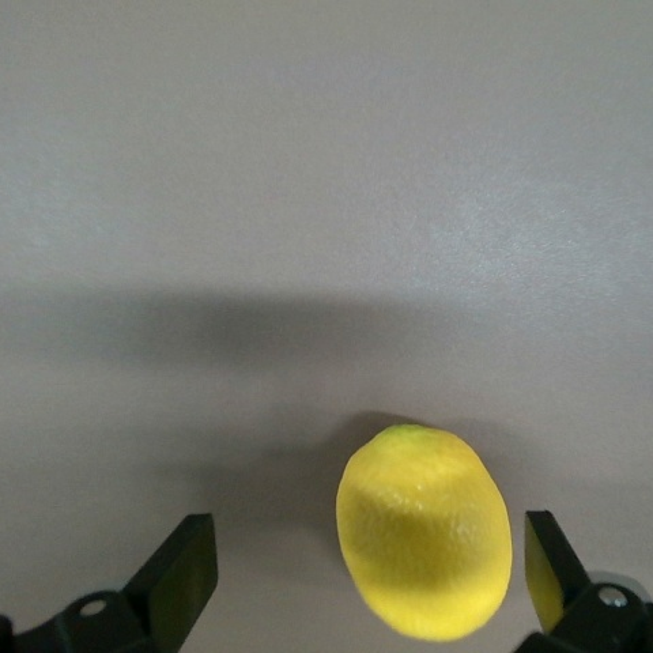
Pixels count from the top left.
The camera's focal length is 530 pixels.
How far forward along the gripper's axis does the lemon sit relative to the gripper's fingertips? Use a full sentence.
For the fingertips to be even with the lemon, the arm must advance 0.9 cm.
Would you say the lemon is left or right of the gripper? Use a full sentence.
To reach the lemon, the hand has to go right.
